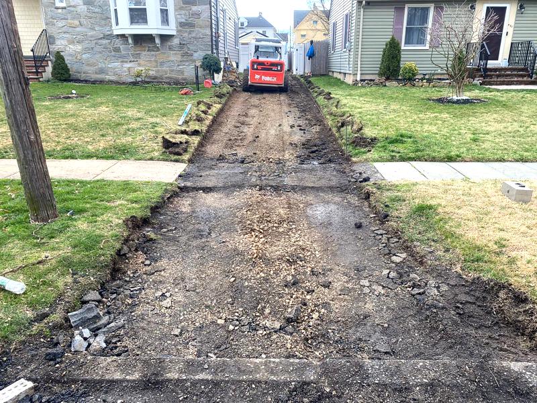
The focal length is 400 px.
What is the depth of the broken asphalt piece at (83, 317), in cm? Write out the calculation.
Opposite edges: (71, 325), (99, 309)
Real span ≈ 24.0 cm
Span in the image = sqrt((99 - 71)^2 + (325 - 309)^2) = 32 px
Depth = focal length * real span / span in the image = 400 * 24.0 / 32 = 300.0 cm
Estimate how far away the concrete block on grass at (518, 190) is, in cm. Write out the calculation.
Opposite edges: (501, 189), (532, 194)
Real span ≈ 38.4 cm
Span in the image = sqrt((532 - 501)^2 + (194 - 189)^2) = 31 px
Depth = focal length * real span / span in the image = 400 * 38.4 / 31 = 495.5 cm
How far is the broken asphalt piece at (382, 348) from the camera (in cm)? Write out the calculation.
Opposite edges: (373, 348), (392, 351)
Real span ≈ 13.4 cm
Span in the image = sqrt((392 - 373)^2 + (351 - 348)^2) = 19 px
Depth = focal length * real span / span in the image = 400 * 13.4 / 19 = 282.1 cm
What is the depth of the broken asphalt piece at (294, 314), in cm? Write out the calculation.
Opposite edges: (299, 305), (288, 322)
Real span ≈ 15.7 cm
Span in the image = sqrt((299 - 288)^2 + (322 - 305)^2) = 20 px
Depth = focal length * real span / span in the image = 400 * 15.7 / 20 = 314.0 cm
